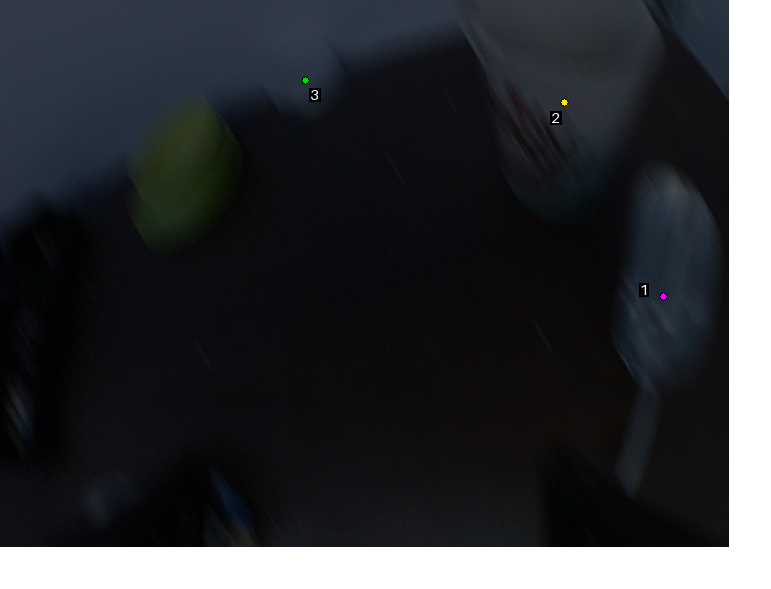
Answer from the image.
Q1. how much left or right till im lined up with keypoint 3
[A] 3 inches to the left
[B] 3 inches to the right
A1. [A] 3 inches to the left

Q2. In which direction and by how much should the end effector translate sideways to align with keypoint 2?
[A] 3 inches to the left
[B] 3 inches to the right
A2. [B] 3 inches to the right

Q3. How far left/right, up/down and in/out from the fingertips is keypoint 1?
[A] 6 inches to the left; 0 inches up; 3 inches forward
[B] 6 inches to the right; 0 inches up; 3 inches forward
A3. [B] 6 inches to the right; 0 inches up; 3 inches forward

